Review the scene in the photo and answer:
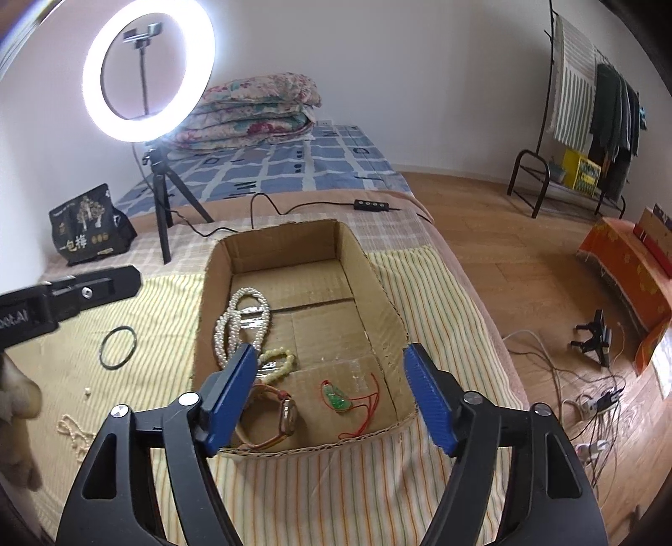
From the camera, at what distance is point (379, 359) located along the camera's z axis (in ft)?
0.800

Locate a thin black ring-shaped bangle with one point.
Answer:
[119, 347]

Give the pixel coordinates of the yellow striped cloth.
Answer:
(424, 294)

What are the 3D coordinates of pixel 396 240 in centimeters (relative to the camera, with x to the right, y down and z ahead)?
(10.7, -6.3, 41.1)

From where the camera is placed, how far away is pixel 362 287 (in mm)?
287

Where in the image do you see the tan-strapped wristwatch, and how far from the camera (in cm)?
[288,414], 18.6 cm

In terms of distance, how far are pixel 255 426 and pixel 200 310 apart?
12.0cm

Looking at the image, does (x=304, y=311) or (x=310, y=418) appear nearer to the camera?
(x=310, y=418)

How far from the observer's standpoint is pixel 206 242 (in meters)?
0.418

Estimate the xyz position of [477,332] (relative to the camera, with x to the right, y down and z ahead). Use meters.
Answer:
(0.175, 0.064, 0.269)

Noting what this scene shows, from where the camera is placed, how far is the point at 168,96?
24.9 cm

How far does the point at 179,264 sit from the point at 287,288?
200 millimetres

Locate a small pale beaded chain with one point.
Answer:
(74, 429)

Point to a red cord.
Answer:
[369, 411]

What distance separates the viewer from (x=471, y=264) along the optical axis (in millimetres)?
891

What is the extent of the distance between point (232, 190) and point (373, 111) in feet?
3.803

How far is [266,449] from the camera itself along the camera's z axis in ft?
0.584

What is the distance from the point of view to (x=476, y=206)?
4.141 ft

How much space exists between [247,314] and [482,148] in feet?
6.240

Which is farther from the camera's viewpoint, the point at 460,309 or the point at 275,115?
the point at 275,115

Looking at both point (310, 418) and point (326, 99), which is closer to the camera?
point (310, 418)

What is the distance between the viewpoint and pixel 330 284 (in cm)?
32.6

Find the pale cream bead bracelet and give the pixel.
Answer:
(279, 361)
